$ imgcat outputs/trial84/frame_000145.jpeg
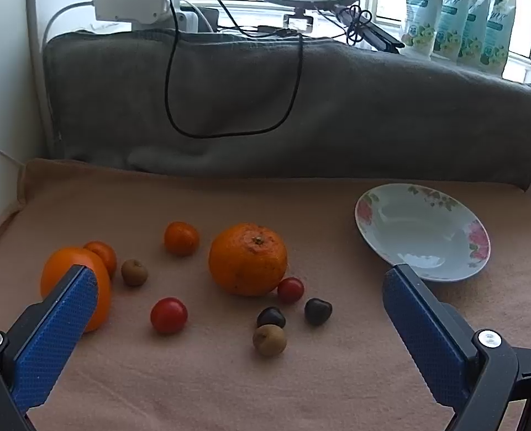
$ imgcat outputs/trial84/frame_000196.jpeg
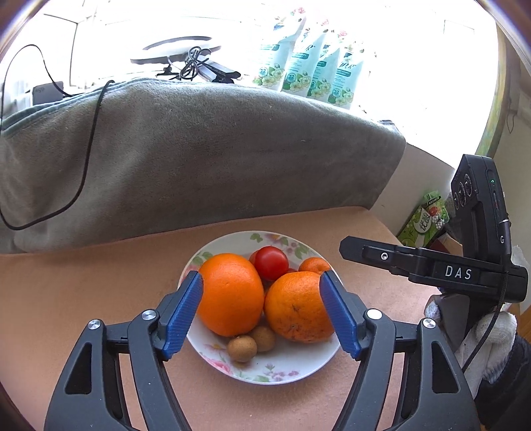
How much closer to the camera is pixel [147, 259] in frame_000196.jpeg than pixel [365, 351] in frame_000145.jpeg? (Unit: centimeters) 5.9 centimetres.
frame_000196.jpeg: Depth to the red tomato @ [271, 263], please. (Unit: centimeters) 19.3 centimetres.
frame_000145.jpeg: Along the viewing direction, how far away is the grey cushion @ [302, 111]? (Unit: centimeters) 39.5 centimetres.
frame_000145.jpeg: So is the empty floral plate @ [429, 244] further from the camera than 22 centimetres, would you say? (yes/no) Yes.
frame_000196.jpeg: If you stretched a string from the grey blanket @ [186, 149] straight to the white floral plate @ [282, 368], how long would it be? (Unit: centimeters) 21.9 centimetres.
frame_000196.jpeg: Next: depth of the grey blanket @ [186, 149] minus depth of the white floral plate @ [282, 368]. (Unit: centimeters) 3.3 centimetres.
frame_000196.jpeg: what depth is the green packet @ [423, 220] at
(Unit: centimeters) 55.7 centimetres.
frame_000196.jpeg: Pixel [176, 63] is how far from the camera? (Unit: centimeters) 27.8 centimetres.
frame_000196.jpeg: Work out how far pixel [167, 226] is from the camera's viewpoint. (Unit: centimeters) 23.4 centimetres.
